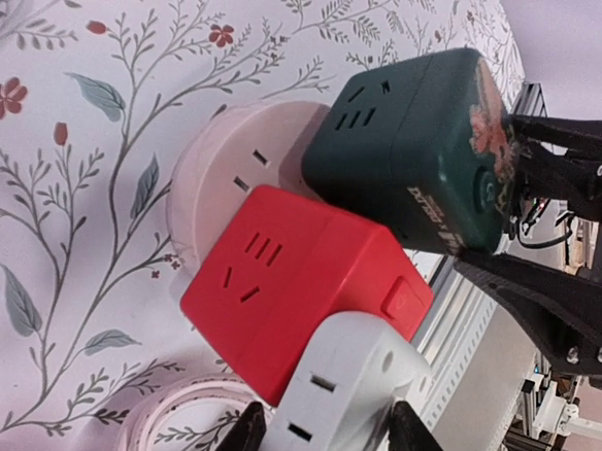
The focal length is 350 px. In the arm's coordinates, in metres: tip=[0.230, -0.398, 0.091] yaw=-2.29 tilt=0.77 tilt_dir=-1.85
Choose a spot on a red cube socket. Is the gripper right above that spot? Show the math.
Red cube socket: at (296, 261)
Spot straight below the gripper: (327, 419)
Offset right in the picture ≈ 0.001 m
Offset up in the picture ≈ 0.044 m
Picture right, in the arm's axes = (cos(yaw), sin(yaw)) = (cos(-2.29), sin(-2.29)) = (-0.659, -0.752)
Picture up, in the arm's axes = (-sin(yaw), cos(yaw)) = (0.752, -0.659)
Move = offset right × picture right + offset up × picture up = 0.001 × (-0.659, -0.752) + 0.044 × (0.752, -0.659) = (0.032, -0.030) m
Target = tip + move = (0.230, -0.398) + (0.032, -0.030) = (0.262, -0.428) m
Length of the move = √(0.032² + (-0.030)²) = 0.044 m
Lined up (within 0.02 m)? 0.044 ≥ 0.02, so no
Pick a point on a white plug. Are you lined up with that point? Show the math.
White plug: at (358, 367)
Spot straight below the gripper: (327, 419)
Offset right in the picture ≈ -0.005 m (measured in the arm's xy plane; from this camera angle, the point appears right of the landing spot)
Offset up in the picture ≈ 0.025 m
Picture right, in the arm's axes = (cos(yaw), sin(yaw)) = (cos(-2.29), sin(-2.29)) = (-0.659, -0.752)
Picture up, in the arm's axes = (-sin(yaw), cos(yaw)) = (0.752, -0.659)
Move = offset right × picture right + offset up × picture up = -0.005 × (-0.659, -0.752) + 0.025 × (0.752, -0.659) = (0.022, -0.013) m
Target = tip + move = (0.230, -0.398) + (0.022, -0.013) = (0.252, -0.411) m
Length of the move = √(0.022² + (-0.013)²) = 0.026 m
Lined up (within 0.02 m)? 0.026 ≥ 0.02, so no
